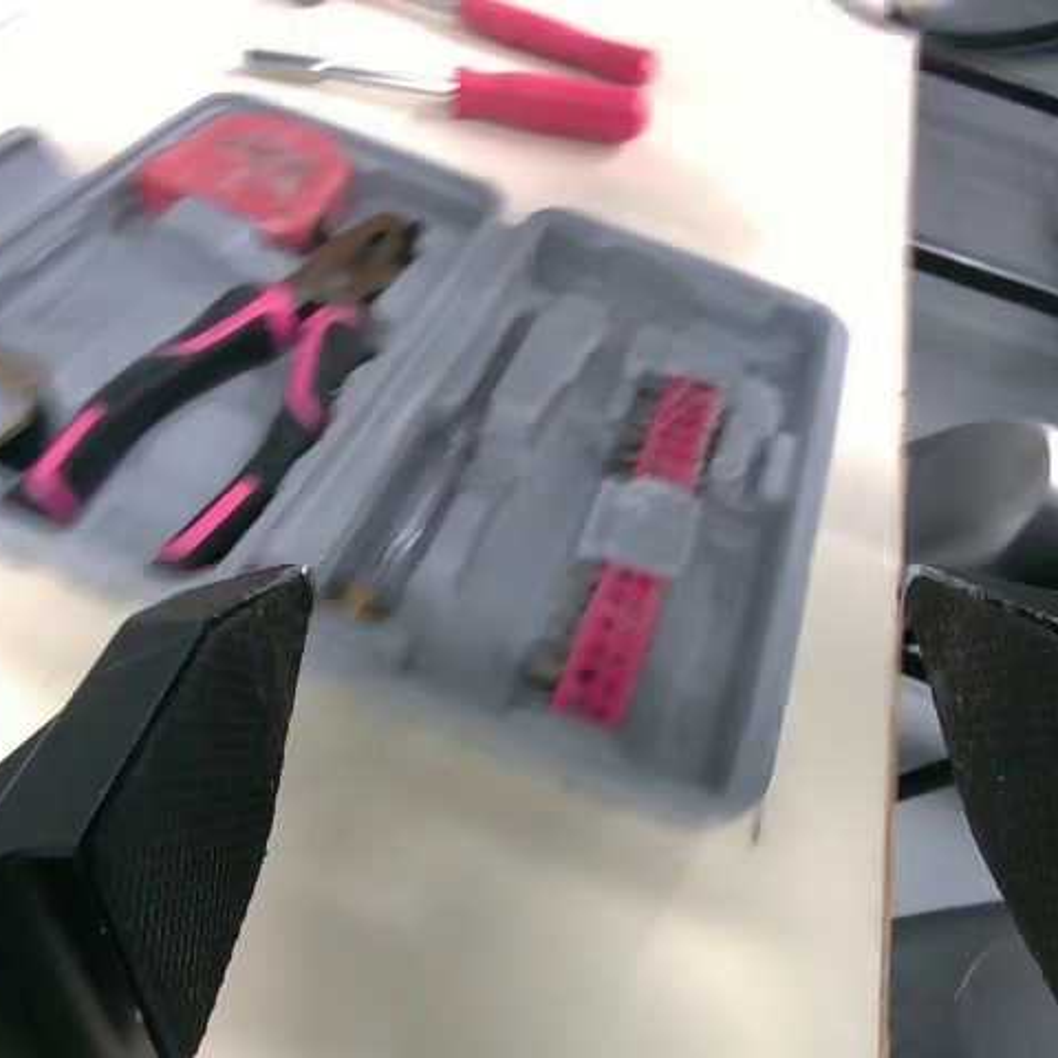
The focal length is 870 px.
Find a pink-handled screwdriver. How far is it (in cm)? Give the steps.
Pixel: (571, 109)
Endpoints: (246, 67), (646, 117)
Size in the image = √((646 − 246)² + (117 − 67)²) = 403 px
Physical size ≈ 17.4 cm
Distance from the camera = focal length × physical size ÷ size in the image = 870 × 17.4 ÷ 403 = 37.6 cm
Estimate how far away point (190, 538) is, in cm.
20.0
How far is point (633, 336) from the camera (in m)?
0.28
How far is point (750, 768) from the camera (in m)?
0.19
